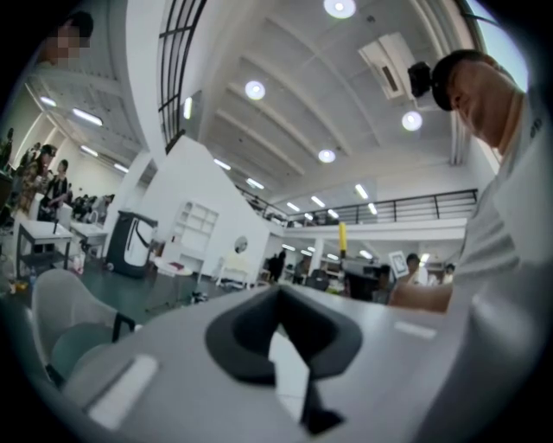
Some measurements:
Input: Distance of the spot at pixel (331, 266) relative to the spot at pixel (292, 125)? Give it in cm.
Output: 759.1 cm
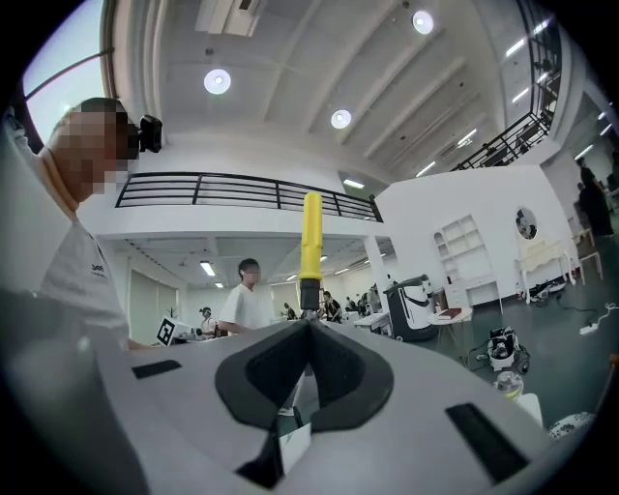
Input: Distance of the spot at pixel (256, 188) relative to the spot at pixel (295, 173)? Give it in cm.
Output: 116.7 cm
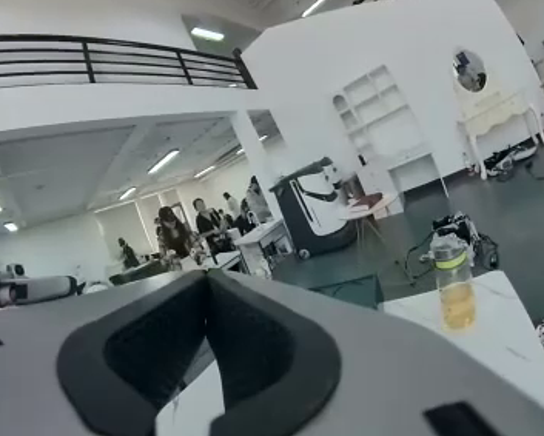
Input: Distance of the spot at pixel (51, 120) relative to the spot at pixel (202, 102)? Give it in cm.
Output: 188.6 cm
